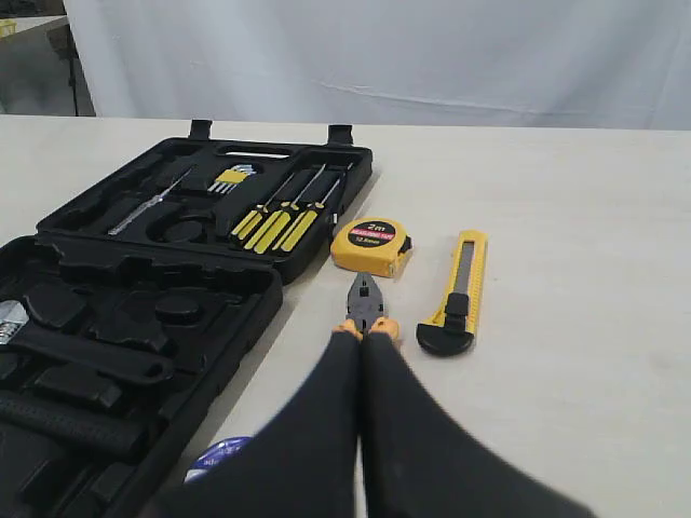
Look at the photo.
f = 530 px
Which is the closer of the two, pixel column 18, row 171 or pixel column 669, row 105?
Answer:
Pixel column 18, row 171
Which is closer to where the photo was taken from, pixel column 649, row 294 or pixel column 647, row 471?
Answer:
Pixel column 647, row 471
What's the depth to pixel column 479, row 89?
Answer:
95.6 cm
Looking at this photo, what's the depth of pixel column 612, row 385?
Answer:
32.1 cm
